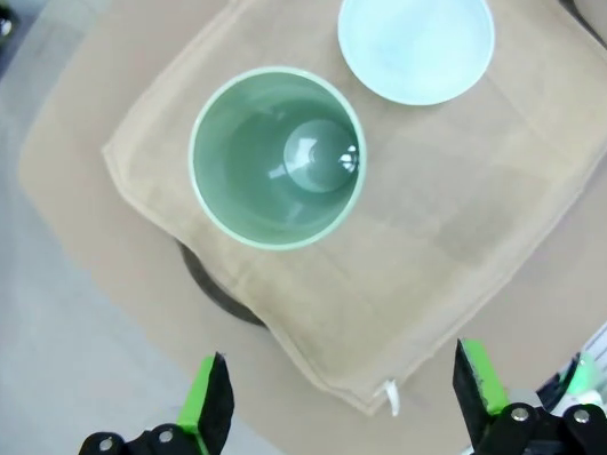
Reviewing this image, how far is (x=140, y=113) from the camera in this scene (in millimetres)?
369

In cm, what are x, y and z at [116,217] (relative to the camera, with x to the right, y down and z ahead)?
(-19.1, -0.9, 39.6)

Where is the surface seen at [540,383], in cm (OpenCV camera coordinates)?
(24.0, 16.0, 35.6)

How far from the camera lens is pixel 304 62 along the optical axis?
33.3cm

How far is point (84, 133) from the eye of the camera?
0.387 meters

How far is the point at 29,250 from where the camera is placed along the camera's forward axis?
1.470 metres

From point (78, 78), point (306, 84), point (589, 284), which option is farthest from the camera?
point (78, 78)

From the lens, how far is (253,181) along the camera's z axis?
27.2 centimetres

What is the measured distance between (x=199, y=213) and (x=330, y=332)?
161 millimetres

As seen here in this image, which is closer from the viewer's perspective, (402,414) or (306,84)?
(306,84)

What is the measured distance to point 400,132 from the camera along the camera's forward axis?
332 mm

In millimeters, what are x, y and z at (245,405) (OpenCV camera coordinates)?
(-62, 188, 410)

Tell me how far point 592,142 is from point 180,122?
1.195 feet

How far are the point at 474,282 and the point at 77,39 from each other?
155.9 centimetres

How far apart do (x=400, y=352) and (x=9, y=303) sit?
1879 mm

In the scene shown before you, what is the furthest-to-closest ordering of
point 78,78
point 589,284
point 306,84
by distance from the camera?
point 78,78 > point 589,284 > point 306,84

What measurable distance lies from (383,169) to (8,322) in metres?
1.980

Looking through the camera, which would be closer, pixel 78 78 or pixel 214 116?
pixel 214 116

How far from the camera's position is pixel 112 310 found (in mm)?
1441

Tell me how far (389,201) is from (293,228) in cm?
13.1

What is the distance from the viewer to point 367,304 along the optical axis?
0.365 m

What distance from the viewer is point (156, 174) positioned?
0.361 meters

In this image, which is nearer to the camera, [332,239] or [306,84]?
[306,84]
